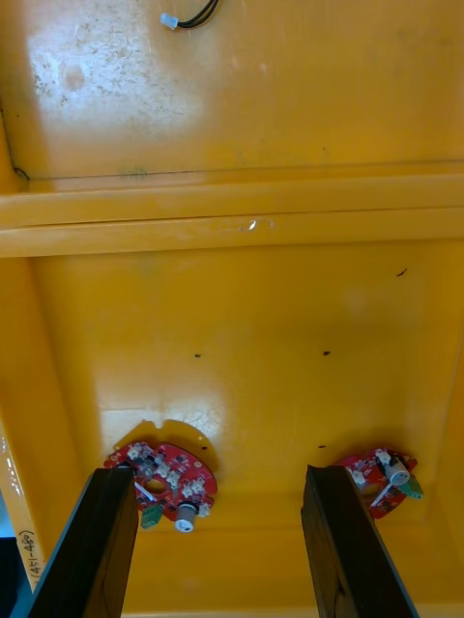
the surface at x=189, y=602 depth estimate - 29 cm.
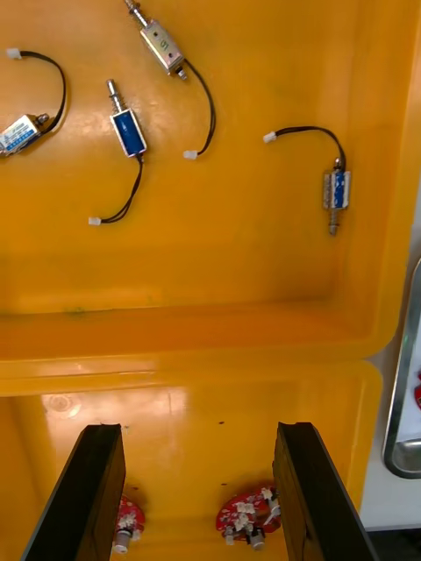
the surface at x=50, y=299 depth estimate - 29 cm.
